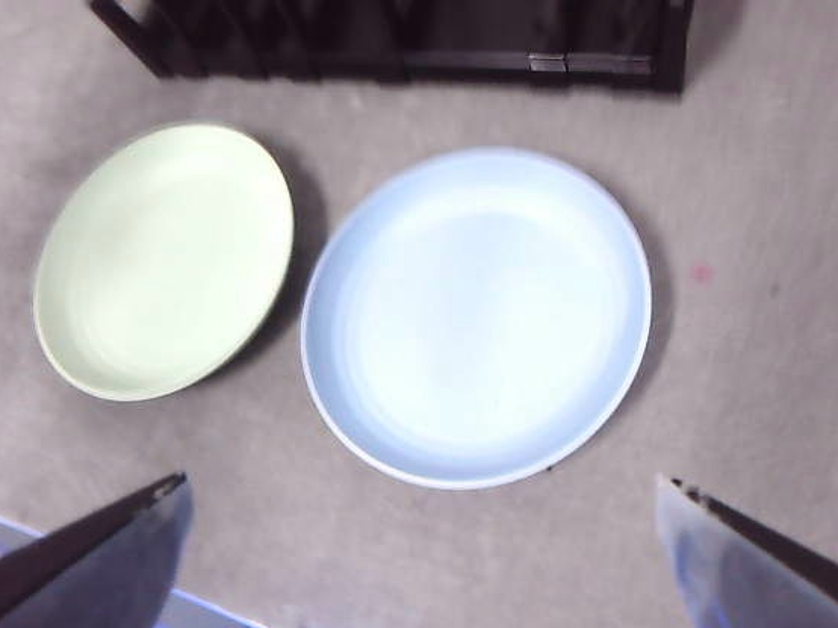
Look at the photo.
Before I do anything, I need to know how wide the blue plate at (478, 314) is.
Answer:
Roughly 20.3 centimetres.
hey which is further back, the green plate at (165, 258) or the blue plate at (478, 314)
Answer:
The green plate.
